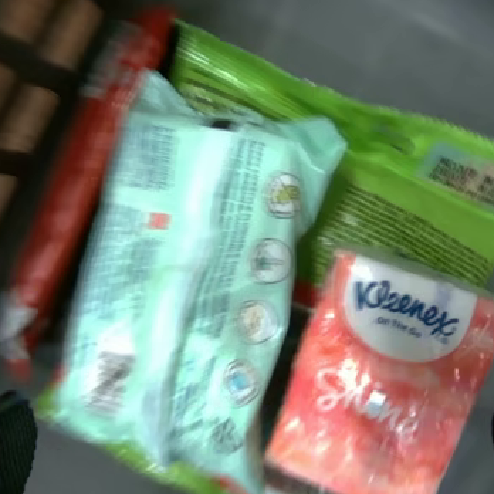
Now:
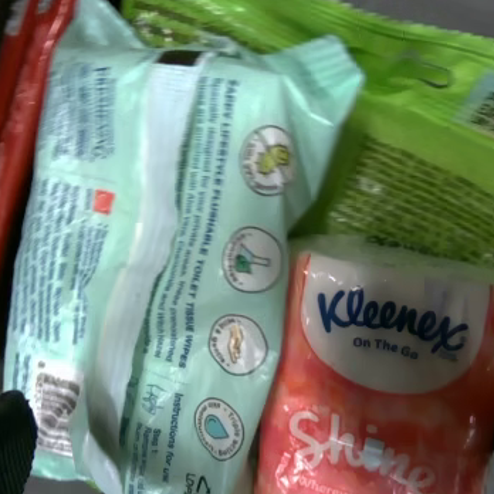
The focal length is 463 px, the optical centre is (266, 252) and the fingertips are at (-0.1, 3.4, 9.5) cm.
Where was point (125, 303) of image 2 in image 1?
[175, 293]
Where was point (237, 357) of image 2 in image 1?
[257, 329]
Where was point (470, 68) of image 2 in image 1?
[425, 139]
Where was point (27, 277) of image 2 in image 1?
[94, 275]
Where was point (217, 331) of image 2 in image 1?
[244, 311]
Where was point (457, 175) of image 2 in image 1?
[415, 215]
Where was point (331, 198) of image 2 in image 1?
[321, 225]
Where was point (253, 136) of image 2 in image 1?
[274, 180]
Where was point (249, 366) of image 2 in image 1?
[265, 336]
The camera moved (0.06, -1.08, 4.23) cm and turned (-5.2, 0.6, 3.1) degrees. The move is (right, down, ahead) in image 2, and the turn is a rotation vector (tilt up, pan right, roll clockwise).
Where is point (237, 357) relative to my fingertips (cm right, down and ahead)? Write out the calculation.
Same point in image 1: (257, 329)
Lens distortion: small
Without the rotation = (257, 329) rotated by (5.2, -0.6, -3.1) degrees = (255, 287)
Parallax in y = 287 - 357 = -70 px
Pixels from centre = 287 - 252 = 35 px
Depth = (focal length × move down - pixels from centre × move ahead) / parallax = (463 × (-1.08) - 35 × 4.23) / (-70) = (-500.04 - 148.05) / (-70) = -648.09 / (-70) = 9.3 cm
Right of the camera = (x - centre x) × depth / focal length = (237 - 266) × 9.3 / 463 = -0.6 cm
Down from the camera = (y - centre y) × depth / focal length = (357 - 252) × 9.3 / 463 = 2.1 cm
Offset = (right, down, depth) - fingertips = (-0.6, 2.1, 9.3) - (-0.1, 3.4, 9.5) = (-0.5, -1.3, -0.2) cm
Between the fingers? maybe
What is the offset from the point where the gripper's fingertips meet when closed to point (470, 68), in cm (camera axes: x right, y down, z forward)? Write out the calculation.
Same point in image 1: (425, 139)
Lens distortion: small
Without the rotation = (425, 139) rotated by (5.2, -0.6, -3.1) degrees = (416, 85)
Parallax in x = 416 - 470 = -54 px
Pixels from centre = 416 - 266 = 150 px
Depth = (focal length × move right - pixels from centre × move ahead) / parallax = (463 × 0.06 - 150 × 4.23) / (-54) = (27.78 - 634.5) / (-54) = -606.72 / (-54) = 11.2 cm
Right of the camera = (x - centre x) × depth / focal length = (470 - 266) × 11.2 / 463 = 4.9 cm
Down from the camera = (y - centre y) × depth / focal length = (68 - 252) × 11.2 / 463 = -4.5 cm
Offset = (right, down, depth) - fingertips = (4.9, -4.5, 11.2) - (-0.1, 3.4, 9.5) = (5.0, -7.9, 1.7) cm
Between the fingers? no
